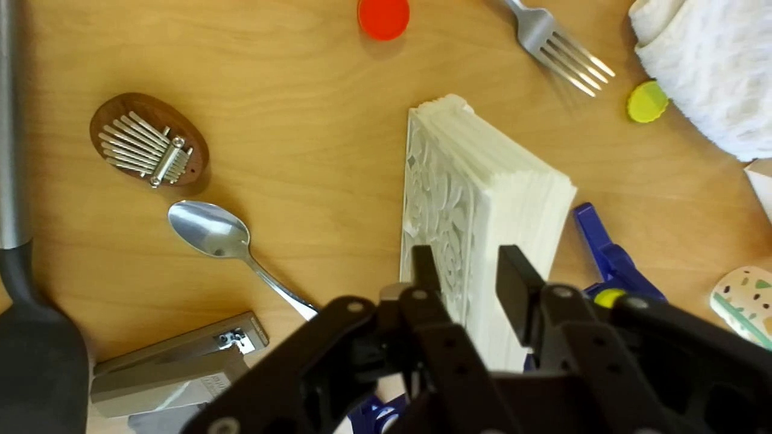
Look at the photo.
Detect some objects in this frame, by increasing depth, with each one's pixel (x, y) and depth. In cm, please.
- metal fork: [538, 32], 29.8 cm
- white towel: [713, 58], 31.5 cm
- metal spoon: [210, 229], 31.7 cm
- yellow bottle cap: [648, 102], 34.1 cm
- black spatula: [44, 363], 34.5 cm
- blue clamp: [617, 270], 36.1 cm
- white speckled cup: [742, 298], 41.8 cm

